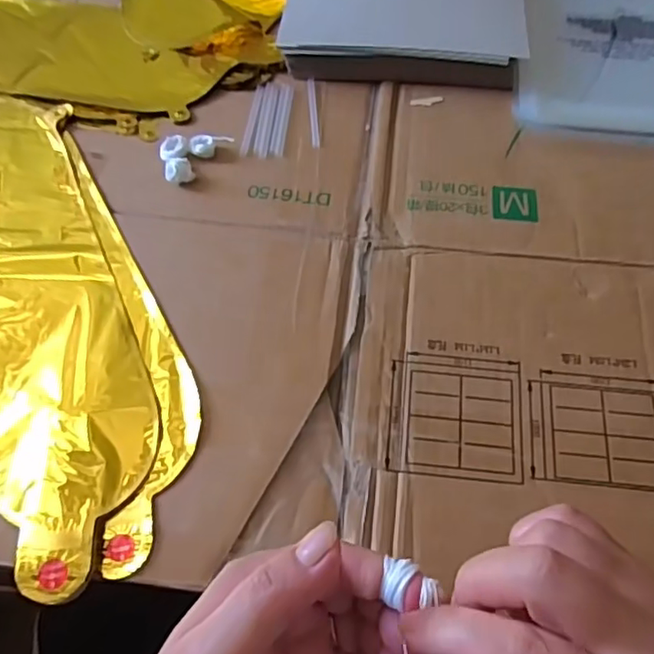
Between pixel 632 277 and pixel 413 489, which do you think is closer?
pixel 413 489

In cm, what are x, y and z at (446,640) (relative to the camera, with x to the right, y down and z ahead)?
(3.8, 10.0, 19.3)

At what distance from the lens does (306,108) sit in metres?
0.530

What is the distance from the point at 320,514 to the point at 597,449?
17.4 cm

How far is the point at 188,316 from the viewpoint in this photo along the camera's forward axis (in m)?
0.419

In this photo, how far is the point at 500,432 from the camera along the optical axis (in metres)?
0.378

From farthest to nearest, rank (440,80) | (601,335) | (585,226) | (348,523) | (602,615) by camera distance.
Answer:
(440,80)
(585,226)
(601,335)
(348,523)
(602,615)

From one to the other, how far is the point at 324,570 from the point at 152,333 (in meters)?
0.254

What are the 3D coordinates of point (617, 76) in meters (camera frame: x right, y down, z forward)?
(0.253, -0.218, 0.531)

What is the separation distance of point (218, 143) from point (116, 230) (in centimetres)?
11.0

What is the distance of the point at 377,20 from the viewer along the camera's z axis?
55.9 cm

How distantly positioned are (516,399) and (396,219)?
162 mm

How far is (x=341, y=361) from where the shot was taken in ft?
1.325

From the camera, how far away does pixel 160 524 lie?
13.82 inches

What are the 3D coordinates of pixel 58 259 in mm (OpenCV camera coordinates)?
(-194, -49, 447)

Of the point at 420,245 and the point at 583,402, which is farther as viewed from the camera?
the point at 420,245

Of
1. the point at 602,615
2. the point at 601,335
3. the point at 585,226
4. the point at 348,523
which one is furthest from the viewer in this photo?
the point at 585,226

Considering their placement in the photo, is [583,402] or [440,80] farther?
[440,80]

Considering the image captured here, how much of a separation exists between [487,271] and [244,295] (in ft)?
0.565

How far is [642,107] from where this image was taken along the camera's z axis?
0.515m

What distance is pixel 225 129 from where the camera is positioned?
529mm

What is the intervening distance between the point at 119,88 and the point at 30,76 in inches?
3.29

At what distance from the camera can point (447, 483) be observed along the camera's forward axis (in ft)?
1.186
